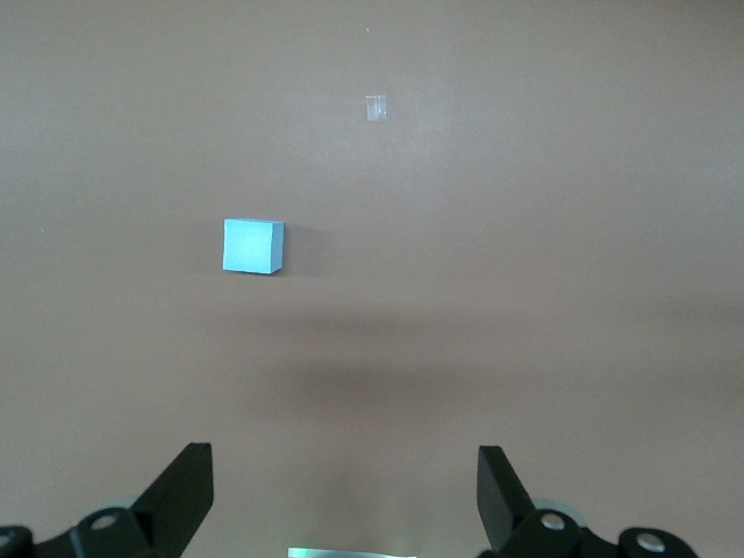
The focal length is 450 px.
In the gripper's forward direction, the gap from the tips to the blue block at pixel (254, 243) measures 378 mm.
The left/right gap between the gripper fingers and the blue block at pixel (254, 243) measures 134 mm to the left.
